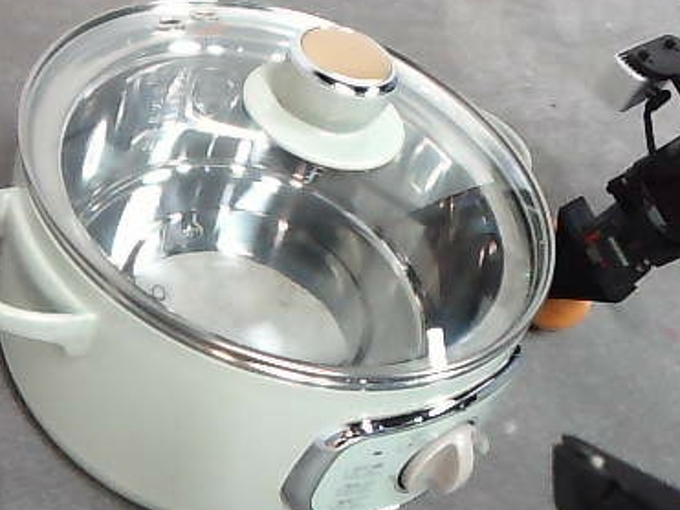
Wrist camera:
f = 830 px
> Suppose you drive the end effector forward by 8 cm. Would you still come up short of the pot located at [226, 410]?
Yep.
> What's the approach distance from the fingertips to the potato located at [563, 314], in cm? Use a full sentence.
The forward distance from the fingertips along the gripper's axis to the potato located at [563, 314] is 38.2 cm.
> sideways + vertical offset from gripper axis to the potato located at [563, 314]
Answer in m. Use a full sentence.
Move the gripper 0.184 m to the right and 0.124 m down.
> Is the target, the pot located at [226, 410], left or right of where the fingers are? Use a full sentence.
To bring the tool in line with the pot located at [226, 410], nudge it left.
